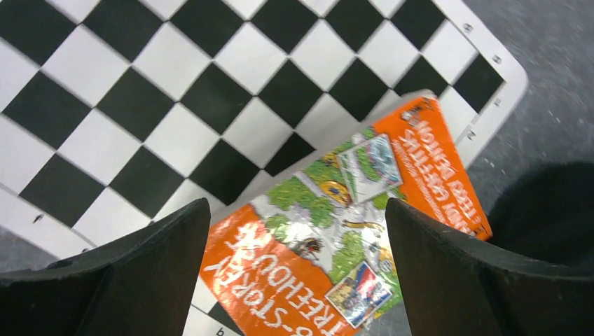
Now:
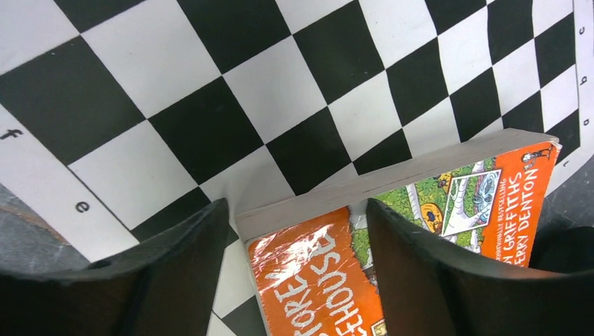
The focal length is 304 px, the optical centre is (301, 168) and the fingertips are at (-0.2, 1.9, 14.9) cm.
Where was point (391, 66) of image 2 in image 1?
[261, 91]
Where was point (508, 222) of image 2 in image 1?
[425, 175]
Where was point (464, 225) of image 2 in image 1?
[375, 189]
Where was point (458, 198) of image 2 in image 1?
[353, 169]
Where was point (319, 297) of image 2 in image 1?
[260, 278]
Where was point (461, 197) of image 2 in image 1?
[357, 167]
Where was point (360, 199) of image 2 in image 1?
[256, 195]
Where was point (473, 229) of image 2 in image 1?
[387, 190]
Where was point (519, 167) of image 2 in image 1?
[404, 126]
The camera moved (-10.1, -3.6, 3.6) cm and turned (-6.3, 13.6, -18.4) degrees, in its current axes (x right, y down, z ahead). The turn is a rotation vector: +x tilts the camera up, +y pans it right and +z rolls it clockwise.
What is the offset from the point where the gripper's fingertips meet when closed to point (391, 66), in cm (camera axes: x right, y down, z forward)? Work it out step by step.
In image 1: (261, 91)
Lens distortion: small
Without the rotation = (261, 91) rotated by (6.3, -13.6, 18.4) degrees = (217, 28)
Disparity in x = 217 - 391 = -174 px
Pixels from centre = 217 - 301 = -84 px
Depth = (focal length * move right - pixels from centre * move ahead) / disparity = (304 * (-10.1) - (-84) * 3.6) / (-174) = (-3070.4 - (-302.4)) / (-174) = -2768 / (-174) = 15.9 cm
Right of the camera = (x - centre x) * depth / focal length = (391 - 301) * 15.9 / 304 = 4.7 cm
Down from the camera = (y - centre y) * depth / focal length = (66 - 168) * 15.9 / 304 = -5.3 cm
Offset = (right, down, depth) - fingertips = (4.7, -5.3, 15.9) - (-0.2, 1.9, 14.9) = (4.9, -7.2, 1.0) cm
Is that point where the fingertips would close? no
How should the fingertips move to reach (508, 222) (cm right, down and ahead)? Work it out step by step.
In image 1: (425, 175)
Lens distortion: small
Without the rotation = (425, 175) rotated by (6.3, -13.6, 18.4) degrees = (345, 168)
Disparity in x = 345 - 508 = -163 px
Pixels from centre = 345 - 301 = 44 px
Depth = (focal length * move right - pixels from centre * move ahead) / disparity = (304 * (-10.1) - 44 * 3.6) / (-163) = (-3070.4 - 158.4) / (-163) = -3228.8 / (-163) = 19.8 cm
Right of the camera = (x - centre x) * depth / focal length = (508 - 301) * 19.8 / 304 = 13.5 cm
Down from the camera = (y - centre y) * depth / focal length = (222 - 168) * 19.8 / 304 = 3.5 cm
Offset = (right, down, depth) - fingertips = (13.5, 3.5, 19.8) - (-0.2, 1.9, 14.9) = (13.7, 1.6, 4.9) cm
Is that point where the fingertips would close? no
